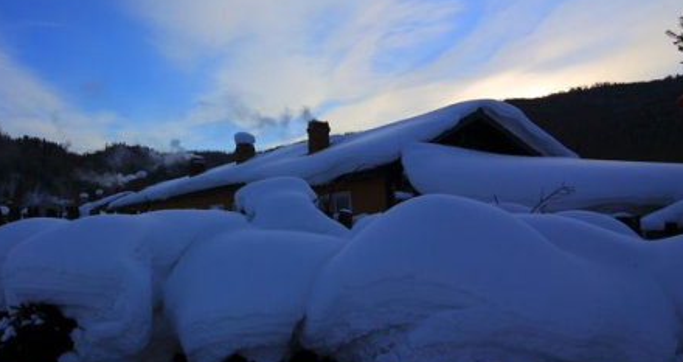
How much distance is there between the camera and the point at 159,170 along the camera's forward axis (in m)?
48.4

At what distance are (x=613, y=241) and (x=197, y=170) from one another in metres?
21.1

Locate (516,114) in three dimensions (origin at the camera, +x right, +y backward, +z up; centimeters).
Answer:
(464, -1443, 185)

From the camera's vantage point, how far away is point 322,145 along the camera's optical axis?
645 inches

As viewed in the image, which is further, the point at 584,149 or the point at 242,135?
the point at 584,149

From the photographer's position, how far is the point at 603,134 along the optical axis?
39108mm

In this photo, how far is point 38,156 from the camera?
41.0 metres

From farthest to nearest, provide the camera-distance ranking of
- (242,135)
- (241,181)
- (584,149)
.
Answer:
(584,149) > (242,135) > (241,181)

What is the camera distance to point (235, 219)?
4.15m

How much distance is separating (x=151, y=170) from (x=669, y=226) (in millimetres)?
49105

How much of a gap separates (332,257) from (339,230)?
46.4 inches

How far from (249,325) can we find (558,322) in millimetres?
1566

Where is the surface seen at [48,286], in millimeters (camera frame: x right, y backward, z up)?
(-1877, -2909, -680)

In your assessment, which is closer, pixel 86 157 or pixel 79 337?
pixel 79 337

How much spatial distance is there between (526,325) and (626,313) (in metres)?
0.57

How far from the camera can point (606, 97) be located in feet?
156

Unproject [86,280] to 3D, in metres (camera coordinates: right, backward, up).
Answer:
(-1.61, -2.90, -0.63)

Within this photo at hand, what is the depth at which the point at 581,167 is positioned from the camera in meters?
11.4

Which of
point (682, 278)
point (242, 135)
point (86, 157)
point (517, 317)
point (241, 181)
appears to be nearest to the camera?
point (517, 317)

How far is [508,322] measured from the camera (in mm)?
2567

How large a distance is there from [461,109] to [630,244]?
10789 millimetres

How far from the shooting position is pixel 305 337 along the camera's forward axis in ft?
9.43

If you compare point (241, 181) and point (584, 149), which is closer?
point (241, 181)
